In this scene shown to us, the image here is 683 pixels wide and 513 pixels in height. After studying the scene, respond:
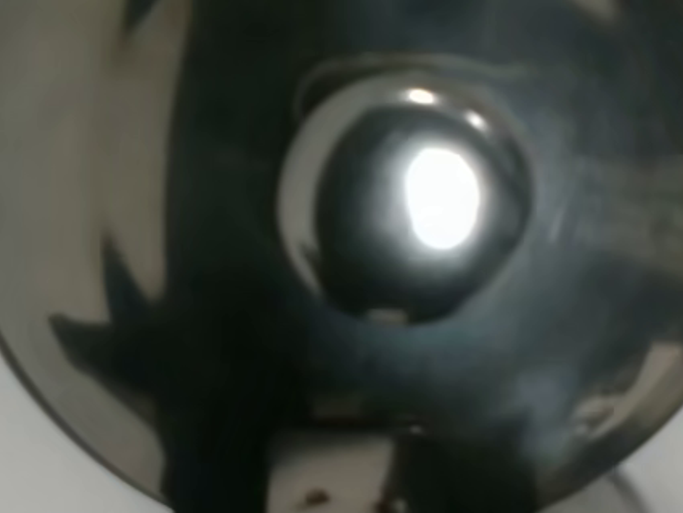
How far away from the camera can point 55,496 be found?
348mm

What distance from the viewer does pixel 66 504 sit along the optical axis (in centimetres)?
34.6

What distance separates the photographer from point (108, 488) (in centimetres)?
34.0

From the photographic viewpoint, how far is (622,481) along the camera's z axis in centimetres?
28.4

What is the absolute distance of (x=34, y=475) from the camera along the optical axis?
0.35 metres

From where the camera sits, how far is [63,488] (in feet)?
1.14
